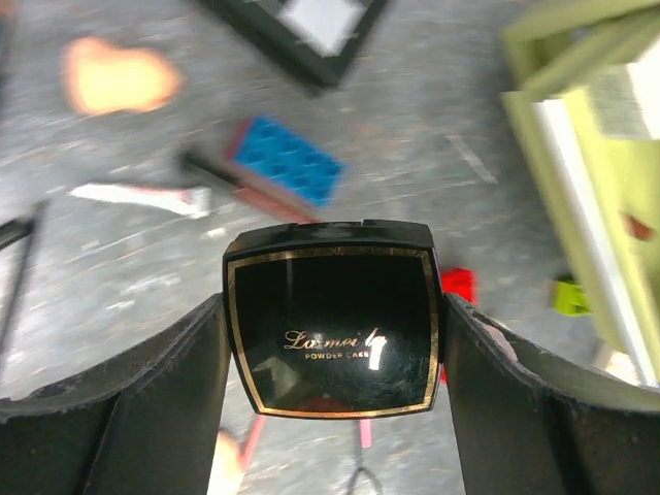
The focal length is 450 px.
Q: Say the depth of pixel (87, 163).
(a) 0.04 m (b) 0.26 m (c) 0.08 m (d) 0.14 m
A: (b) 0.26 m
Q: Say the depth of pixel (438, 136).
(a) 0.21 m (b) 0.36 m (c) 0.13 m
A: (b) 0.36 m
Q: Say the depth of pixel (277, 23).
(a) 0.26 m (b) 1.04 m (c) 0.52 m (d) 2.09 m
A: (a) 0.26 m
